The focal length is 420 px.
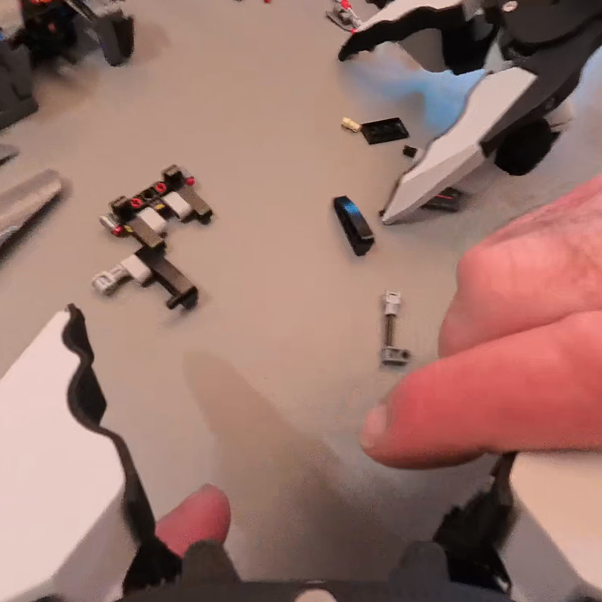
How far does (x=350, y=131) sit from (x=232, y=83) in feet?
0.275

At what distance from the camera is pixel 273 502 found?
18.2 centimetres

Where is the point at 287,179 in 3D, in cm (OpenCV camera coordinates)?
(-0.7, -7.4, 26.2)

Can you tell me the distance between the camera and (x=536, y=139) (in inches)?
9.75

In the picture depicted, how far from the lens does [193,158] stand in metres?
0.256

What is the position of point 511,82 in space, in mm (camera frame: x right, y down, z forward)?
(110, -113, 219)

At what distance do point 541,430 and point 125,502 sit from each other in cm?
7.0

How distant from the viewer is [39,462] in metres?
0.073

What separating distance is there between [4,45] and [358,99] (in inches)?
8.04

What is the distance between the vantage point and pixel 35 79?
0.259 m

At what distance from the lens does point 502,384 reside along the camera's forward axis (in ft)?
0.235

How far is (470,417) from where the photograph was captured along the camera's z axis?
0.074 metres

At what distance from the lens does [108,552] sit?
0.202 feet

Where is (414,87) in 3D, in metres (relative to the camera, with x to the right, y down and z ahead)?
(0.087, -0.160, 0.321)

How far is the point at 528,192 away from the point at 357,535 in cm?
25.7

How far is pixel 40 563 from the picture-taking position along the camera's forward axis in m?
0.057
